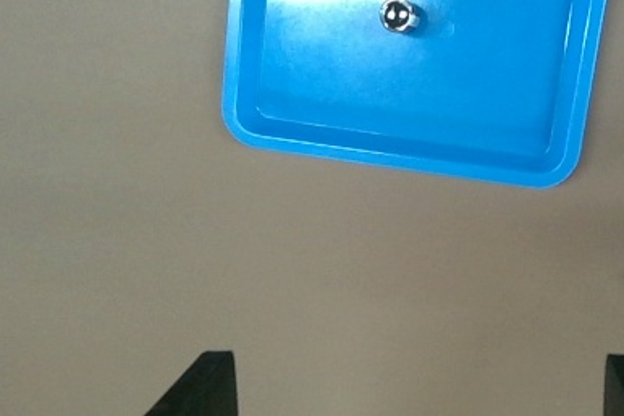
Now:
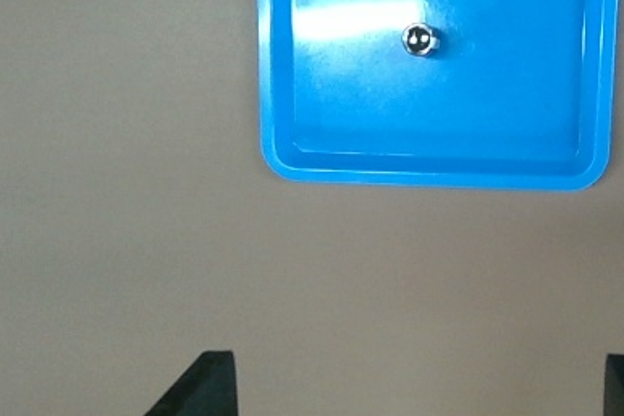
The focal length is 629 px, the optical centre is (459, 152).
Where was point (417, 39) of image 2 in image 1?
[396, 15]
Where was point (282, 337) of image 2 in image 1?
[225, 306]
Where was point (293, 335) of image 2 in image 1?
[237, 305]
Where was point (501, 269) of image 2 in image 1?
[458, 259]
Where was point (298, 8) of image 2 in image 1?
out of view
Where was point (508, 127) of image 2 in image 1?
[480, 115]
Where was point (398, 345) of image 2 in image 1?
[345, 326]
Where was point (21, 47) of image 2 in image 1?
out of view
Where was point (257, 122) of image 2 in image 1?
[221, 81]
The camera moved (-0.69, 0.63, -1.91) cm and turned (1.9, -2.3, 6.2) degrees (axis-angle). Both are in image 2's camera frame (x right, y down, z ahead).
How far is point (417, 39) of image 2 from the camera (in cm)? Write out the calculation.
In image 1: (396, 15)
Lens distortion: small
Corrected for the turn = (396, 15) rotated by (-1.9, 2.3, -6.2) degrees = (409, 43)
Parallax in x = 409 - 417 = -8 px, too small to triangulate
Depth by eye ≈ 56.6 cm
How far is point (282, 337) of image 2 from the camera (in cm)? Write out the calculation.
In image 1: (225, 306)
Lens distortion: small
Corrected for the turn = (225, 306) rotated by (-1.9, 2.3, -6.2) degrees = (270, 349)
Parallax in x = 270 - 282 = -12 px
Pixels from centre = 270 - 459 = -189 px
Depth = (focal length × move right - pixels from centre × move ahead) / parallax = (629 × (-0.69) - (-189) × (-1.91)) / (-12) = (-434.01 - 360.99) / (-12) = -795 / (-12) = 66.2 cm
